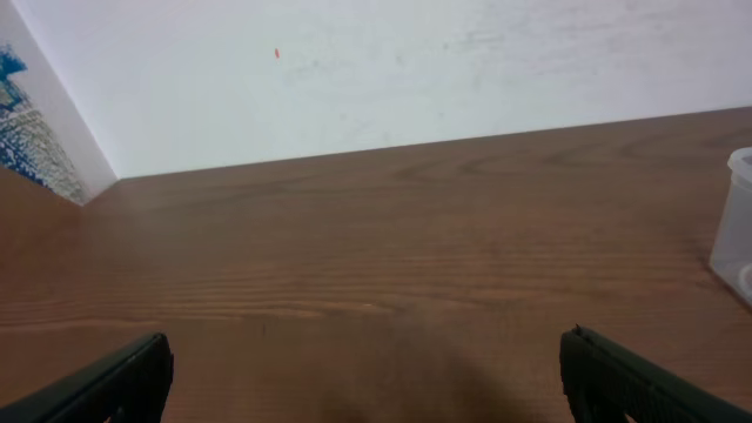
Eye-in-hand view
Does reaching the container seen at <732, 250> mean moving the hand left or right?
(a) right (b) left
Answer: a
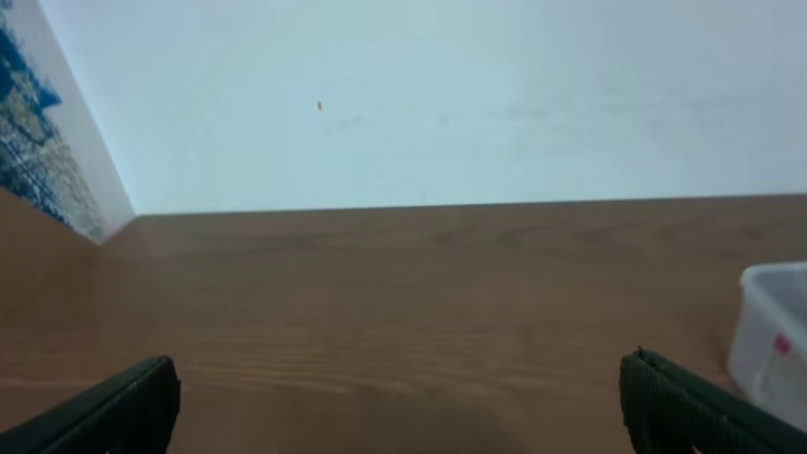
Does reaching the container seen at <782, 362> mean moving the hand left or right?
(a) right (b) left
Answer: a
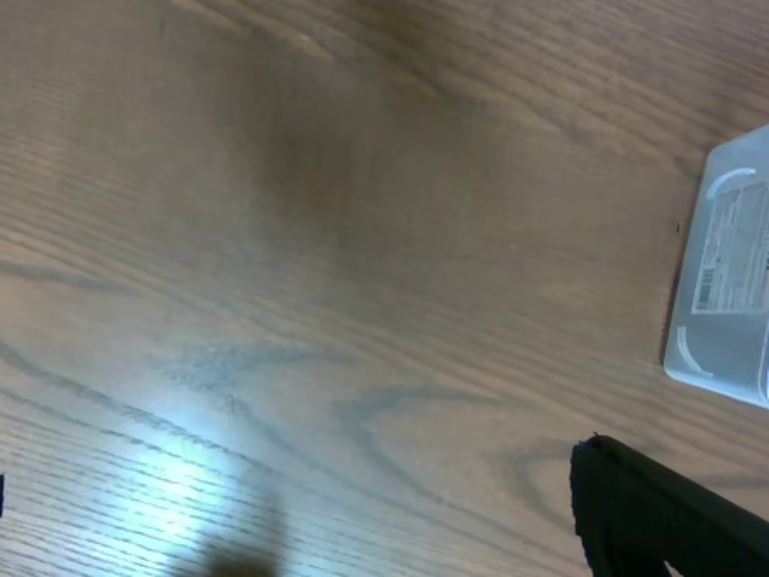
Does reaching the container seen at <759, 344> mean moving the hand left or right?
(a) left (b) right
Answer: b
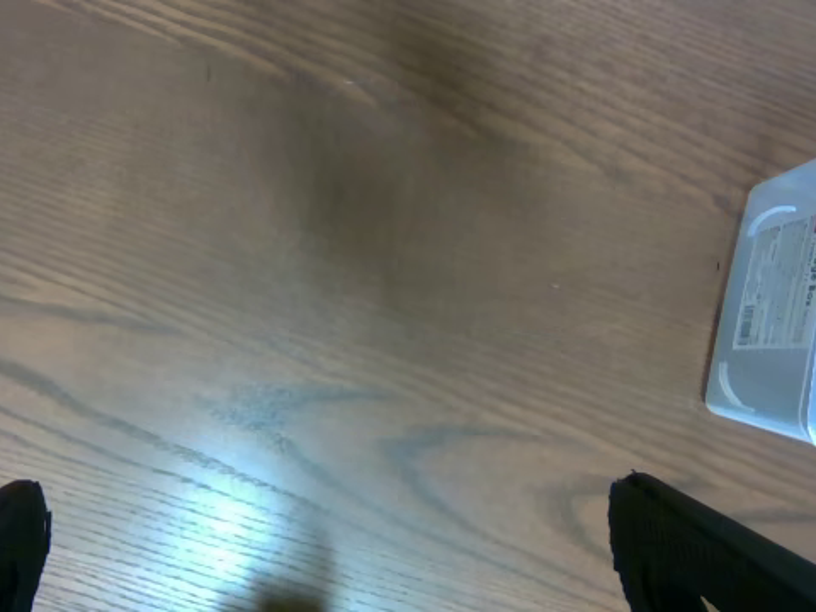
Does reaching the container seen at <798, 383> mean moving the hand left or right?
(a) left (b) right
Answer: b
